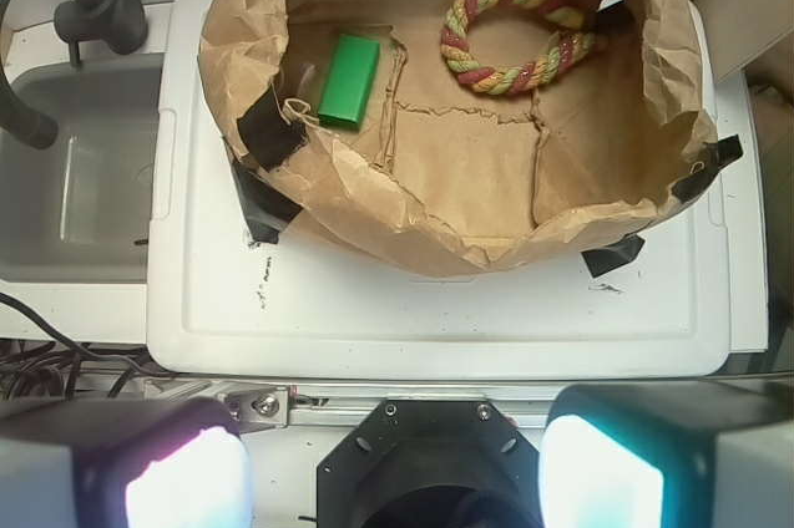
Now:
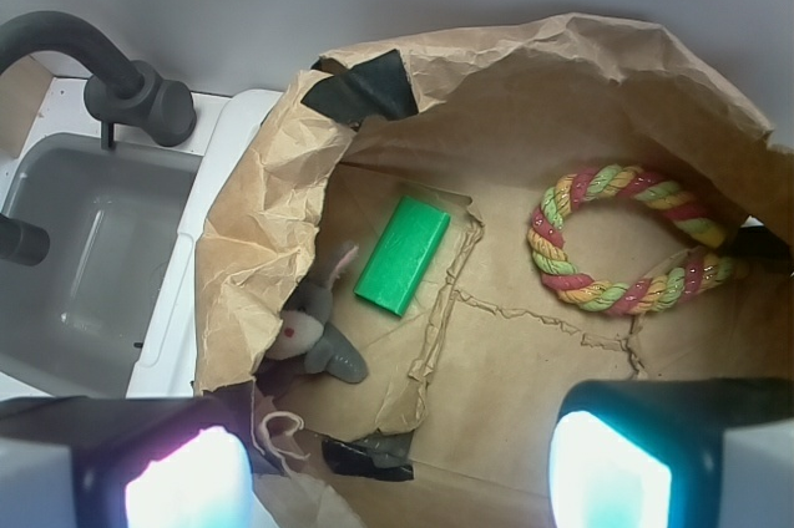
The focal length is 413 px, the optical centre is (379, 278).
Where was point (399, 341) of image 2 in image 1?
[361, 147]
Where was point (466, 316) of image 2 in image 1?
[408, 120]
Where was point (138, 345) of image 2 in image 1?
[139, 242]
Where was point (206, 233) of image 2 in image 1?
[202, 48]
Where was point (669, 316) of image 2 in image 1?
[557, 88]
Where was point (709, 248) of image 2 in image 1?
[575, 30]
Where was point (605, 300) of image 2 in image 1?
[506, 80]
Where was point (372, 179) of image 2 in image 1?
[311, 33]
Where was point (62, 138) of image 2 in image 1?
[33, 73]
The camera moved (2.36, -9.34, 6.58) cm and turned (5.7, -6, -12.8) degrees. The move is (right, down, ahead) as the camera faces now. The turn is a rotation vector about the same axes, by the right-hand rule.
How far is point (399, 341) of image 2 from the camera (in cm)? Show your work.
Match in image 1: (361, 147)
Lens distortion: small
Corrected for the turn = (361, 147) rotated by (-5.7, 6, 12.8) degrees = (428, 194)
Parallax in y = 194 − 341 = -147 px
Pixels from centre = 194 − 278 = -84 px
Depth = (focal length × move down − pixels from centre × move ahead) / parallax = (413 × (-9.34) − (-84) × 6.58) / (-147) = (-3857.42 − (-552.72)) / (-147) = -3304.7 / (-147) = 22.5 cm
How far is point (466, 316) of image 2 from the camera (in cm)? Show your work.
Match in image 1: (408, 120)
Lens distortion: small
Corrected for the turn = (408, 120) rotated by (-5.7, 6, 12.8) degrees = (480, 178)
Parallax in y = 178 − 316 = -138 px
Pixels from centre = 178 − 278 = -100 px
Depth = (focal length × move down − pixels from centre × move ahead) / parallax = (413 × (-9.34) − (-100) × 6.58) / (-138) = (-3857.42 − (-658)) / (-138) = -3199.42 / (-138) = 23.2 cm
